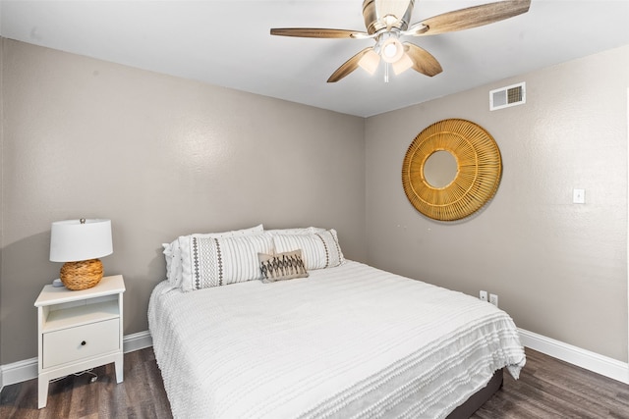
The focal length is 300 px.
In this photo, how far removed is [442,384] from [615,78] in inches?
95.5

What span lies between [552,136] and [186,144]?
308 cm

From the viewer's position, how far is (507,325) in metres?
1.89

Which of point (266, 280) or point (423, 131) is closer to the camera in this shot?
point (266, 280)

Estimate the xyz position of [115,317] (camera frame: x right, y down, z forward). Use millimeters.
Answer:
(-1336, 726, 2031)

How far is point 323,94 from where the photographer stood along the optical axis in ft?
10.2

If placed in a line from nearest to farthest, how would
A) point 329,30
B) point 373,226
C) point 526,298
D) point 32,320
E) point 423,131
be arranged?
point 329,30 → point 32,320 → point 526,298 → point 423,131 → point 373,226

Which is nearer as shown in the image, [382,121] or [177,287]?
[177,287]

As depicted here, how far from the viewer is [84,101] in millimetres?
2291

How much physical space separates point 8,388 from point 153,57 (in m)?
2.51

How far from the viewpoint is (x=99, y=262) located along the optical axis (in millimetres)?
2146

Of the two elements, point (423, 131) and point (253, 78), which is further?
point (423, 131)

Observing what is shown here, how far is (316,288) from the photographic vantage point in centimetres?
228

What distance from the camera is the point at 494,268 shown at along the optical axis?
281cm

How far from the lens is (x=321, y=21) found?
5.86ft

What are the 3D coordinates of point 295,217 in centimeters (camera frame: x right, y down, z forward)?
(-22, 9, 343)

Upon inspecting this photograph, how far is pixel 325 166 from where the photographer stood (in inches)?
144

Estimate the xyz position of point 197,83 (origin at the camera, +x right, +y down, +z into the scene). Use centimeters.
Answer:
(-107, -115, 276)

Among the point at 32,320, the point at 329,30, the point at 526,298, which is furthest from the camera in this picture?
the point at 526,298

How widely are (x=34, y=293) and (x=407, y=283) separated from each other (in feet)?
9.01

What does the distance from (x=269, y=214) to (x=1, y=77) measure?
222 cm

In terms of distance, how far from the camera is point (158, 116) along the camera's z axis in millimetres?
2586

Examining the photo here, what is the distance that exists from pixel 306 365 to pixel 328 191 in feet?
8.55
